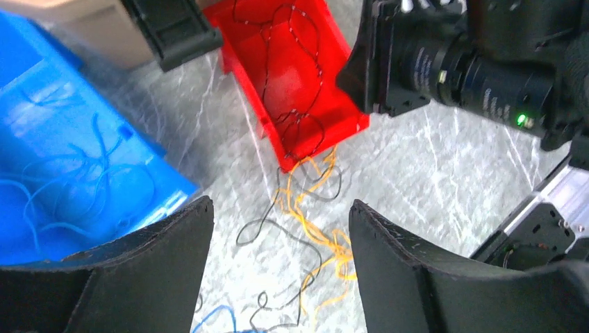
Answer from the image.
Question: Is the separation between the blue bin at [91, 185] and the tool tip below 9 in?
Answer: No

